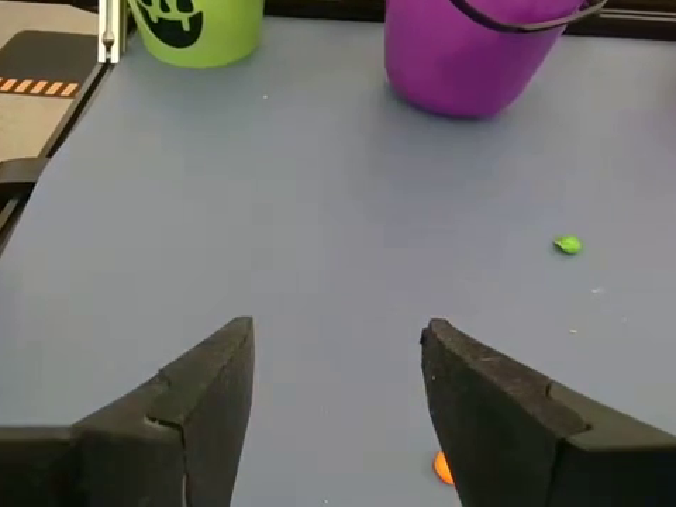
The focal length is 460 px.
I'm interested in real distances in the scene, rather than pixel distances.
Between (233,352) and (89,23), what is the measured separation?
2.522 metres

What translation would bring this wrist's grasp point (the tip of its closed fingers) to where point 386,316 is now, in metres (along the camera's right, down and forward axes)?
(0.026, 0.016, 0.147)

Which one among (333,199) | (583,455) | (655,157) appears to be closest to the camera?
(583,455)

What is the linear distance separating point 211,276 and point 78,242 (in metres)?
0.087

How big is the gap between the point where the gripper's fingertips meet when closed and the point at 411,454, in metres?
0.130

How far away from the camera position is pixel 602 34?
19.43 inches

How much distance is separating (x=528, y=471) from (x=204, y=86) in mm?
382

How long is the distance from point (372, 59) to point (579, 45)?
8.57 inches

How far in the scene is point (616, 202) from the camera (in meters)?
0.336

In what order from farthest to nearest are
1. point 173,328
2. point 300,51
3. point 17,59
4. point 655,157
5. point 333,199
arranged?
1. point 17,59
2. point 300,51
3. point 655,157
4. point 333,199
5. point 173,328

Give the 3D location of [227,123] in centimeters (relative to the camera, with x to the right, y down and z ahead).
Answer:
(-8.7, -10.1, 35.0)

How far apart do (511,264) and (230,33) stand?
0.292 metres

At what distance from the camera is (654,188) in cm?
34.9

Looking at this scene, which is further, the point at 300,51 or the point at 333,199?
the point at 300,51

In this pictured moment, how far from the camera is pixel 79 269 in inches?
9.94

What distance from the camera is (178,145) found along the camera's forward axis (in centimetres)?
32.8

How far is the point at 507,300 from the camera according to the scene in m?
0.272

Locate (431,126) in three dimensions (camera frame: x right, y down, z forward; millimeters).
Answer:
(73, -101, 371)

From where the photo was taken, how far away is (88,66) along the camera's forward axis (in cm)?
181.2

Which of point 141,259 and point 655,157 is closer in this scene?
point 141,259

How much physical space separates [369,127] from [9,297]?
271 mm

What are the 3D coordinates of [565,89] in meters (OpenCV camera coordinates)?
(0.201, -0.146, 0.424)

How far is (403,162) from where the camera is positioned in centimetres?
34.0

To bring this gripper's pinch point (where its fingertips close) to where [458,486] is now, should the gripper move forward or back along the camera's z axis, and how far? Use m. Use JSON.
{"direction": "back", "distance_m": 0.021}

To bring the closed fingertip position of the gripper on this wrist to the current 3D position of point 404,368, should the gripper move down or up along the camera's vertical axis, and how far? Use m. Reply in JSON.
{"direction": "down", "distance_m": 0.040}

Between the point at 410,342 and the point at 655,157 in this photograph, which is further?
the point at 655,157

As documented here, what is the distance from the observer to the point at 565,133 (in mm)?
381
